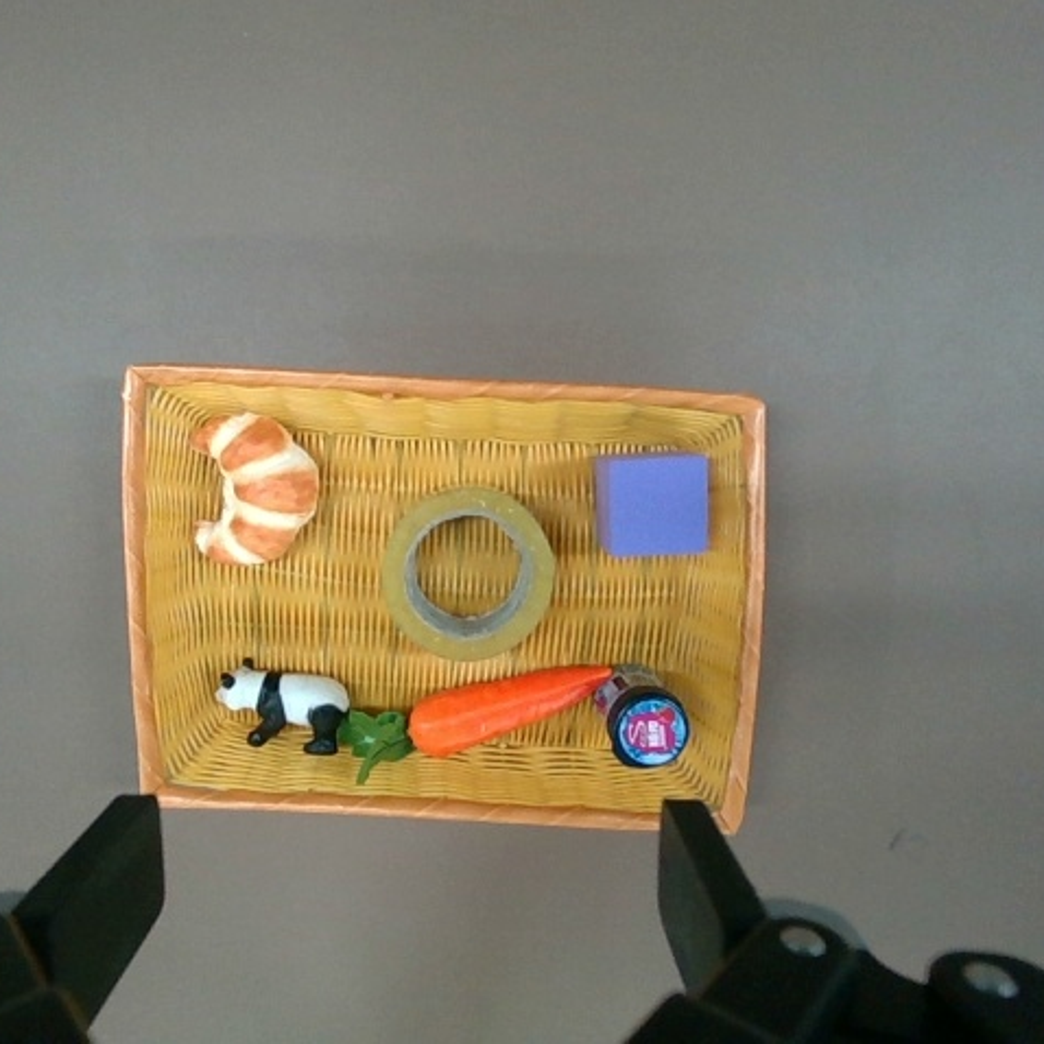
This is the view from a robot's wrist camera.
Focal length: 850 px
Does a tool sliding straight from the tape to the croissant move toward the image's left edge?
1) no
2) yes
2
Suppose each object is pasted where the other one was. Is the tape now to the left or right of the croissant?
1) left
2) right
1
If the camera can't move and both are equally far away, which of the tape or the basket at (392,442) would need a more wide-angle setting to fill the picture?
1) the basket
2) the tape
1
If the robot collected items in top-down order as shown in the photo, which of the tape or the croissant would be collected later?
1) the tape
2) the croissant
1
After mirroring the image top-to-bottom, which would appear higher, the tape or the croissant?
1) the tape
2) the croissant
1
